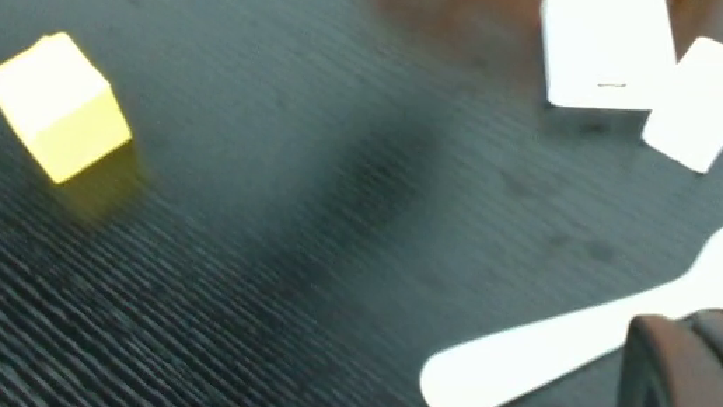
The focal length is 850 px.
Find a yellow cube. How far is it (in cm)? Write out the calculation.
Pixel: (56, 101)
Opposite edges: (25, 50), (95, 161)
Size in pixels = √((95 − 25)² + (161 − 50)²) = 131 px
Actual size ≈ 5.1 cm
Depth = focal length × actual size / size in pixels = 850 × 5.1 / 131 = 33.1 cm
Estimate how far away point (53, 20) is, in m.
0.39
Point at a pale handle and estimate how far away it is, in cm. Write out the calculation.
Pixel: (479, 375)
Opposite edges: (423, 396), (693, 294)
Size in pixels = √((693 − 423)² + (396 − 294)²) = 289 px
Actual size ≈ 10.7 cm
Depth = focal length × actual size / size in pixels = 850 × 10.7 / 289 = 31.5 cm
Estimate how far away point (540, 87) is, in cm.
37.0
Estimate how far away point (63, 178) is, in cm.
34.5
